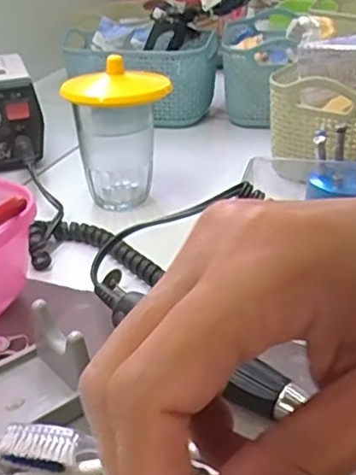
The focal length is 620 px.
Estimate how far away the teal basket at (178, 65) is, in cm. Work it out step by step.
Edge pixels: (66, 76), (215, 80)
True span ≈ 17.2 cm
Span in the image = √((215 - 66)² + (80 - 76)²) = 149 px
Distance = focal length · true span / span in the image = 620 · 17.2 / 149 = 71.6 cm
